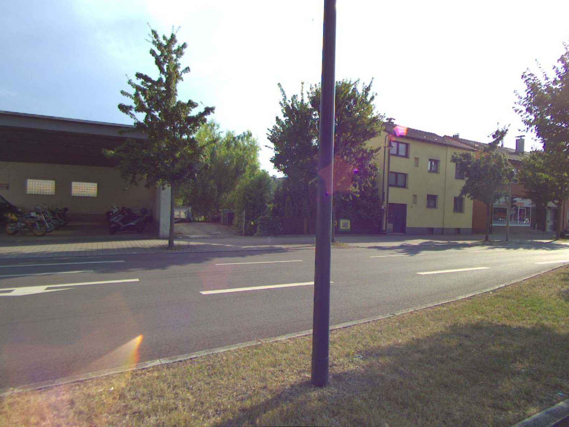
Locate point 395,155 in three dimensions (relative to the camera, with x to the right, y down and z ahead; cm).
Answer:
(826, -411, 2567)

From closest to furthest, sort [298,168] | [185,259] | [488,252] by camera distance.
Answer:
[185,259], [488,252], [298,168]

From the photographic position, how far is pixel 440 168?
28.3m

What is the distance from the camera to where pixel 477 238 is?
23.2 meters

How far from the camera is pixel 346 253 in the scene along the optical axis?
1308 cm

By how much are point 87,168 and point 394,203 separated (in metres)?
27.4

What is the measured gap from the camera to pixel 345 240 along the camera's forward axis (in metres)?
19.1

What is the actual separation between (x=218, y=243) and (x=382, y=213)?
14131mm

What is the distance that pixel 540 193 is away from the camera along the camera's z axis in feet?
93.9

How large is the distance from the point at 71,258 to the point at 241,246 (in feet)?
20.3

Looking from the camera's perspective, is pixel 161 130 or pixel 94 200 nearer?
pixel 161 130

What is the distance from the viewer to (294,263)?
10483mm

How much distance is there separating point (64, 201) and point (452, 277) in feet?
111

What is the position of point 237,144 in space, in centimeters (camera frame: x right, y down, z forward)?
(-397, -565, 3014)

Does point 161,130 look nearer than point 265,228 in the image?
Yes

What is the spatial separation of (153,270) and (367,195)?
66.7 feet

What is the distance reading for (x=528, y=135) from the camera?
24.9 ft

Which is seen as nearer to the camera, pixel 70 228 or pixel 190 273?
pixel 190 273

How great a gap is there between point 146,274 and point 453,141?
2849 centimetres

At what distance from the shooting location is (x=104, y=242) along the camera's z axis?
1443 cm

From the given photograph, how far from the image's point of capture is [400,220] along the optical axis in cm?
2659

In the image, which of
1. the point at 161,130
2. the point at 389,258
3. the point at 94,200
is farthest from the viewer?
the point at 94,200

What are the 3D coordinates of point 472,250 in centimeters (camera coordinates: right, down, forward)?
(844, 158, 1545)
